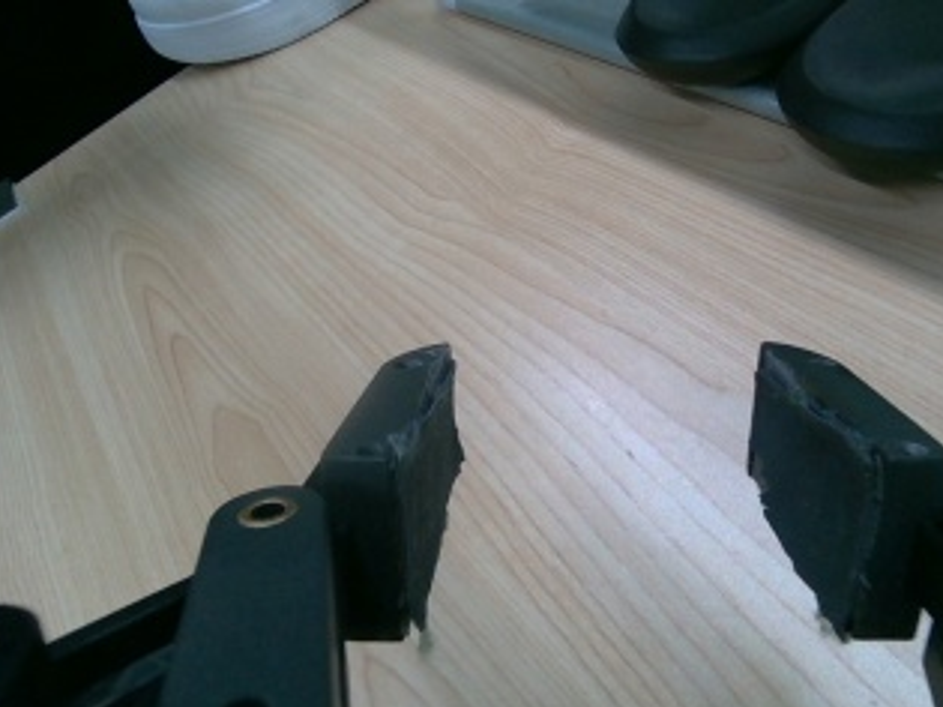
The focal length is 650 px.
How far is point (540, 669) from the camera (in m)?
0.169
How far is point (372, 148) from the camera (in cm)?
33.3
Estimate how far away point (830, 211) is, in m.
0.225
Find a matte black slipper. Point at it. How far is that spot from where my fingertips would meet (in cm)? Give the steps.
Where the fingertips would meet: pixel (603, 396), depth ~ 11.2 cm
Matte black slipper: pixel (693, 40), depth ~ 24.5 cm
Ahead = object depth - fingertip depth = 24.5 - 11.2 = 13.3 cm
Right of the fingertips ~ 4.4 cm
Down from the fingertips ~ -12.7 cm
Distance = sqrt(ahead**2 + right**2 + down**2) = sqrt(13.3**2 + 4.4**2 + (-12.7)**2) = 18.9 cm
